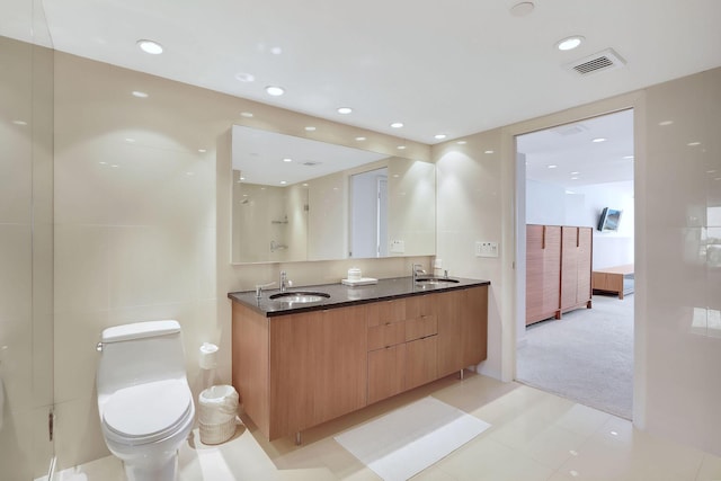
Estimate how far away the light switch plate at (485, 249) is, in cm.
321.9
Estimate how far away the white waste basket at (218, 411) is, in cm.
214.6
